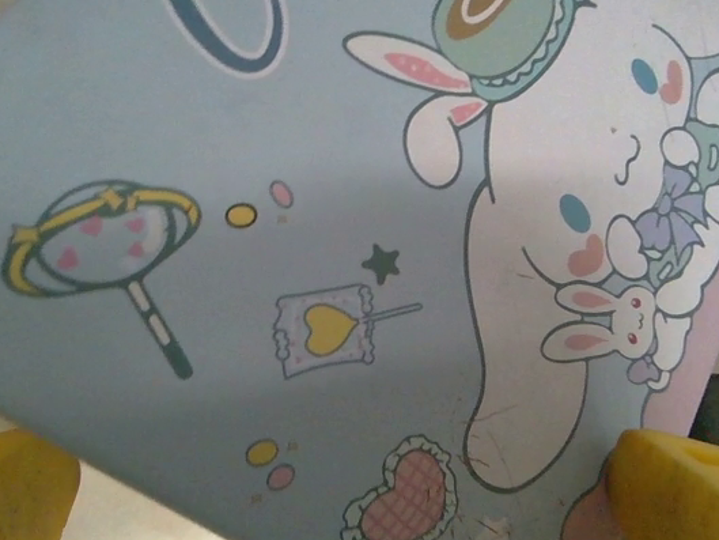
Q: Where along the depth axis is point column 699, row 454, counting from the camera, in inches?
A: 3.3 in
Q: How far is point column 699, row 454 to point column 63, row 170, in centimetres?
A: 10.0 cm
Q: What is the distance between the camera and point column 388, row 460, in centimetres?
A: 8.0 cm
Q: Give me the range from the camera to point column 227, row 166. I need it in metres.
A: 0.070 m
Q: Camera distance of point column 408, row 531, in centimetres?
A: 8.3 cm
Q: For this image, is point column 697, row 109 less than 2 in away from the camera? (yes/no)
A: no
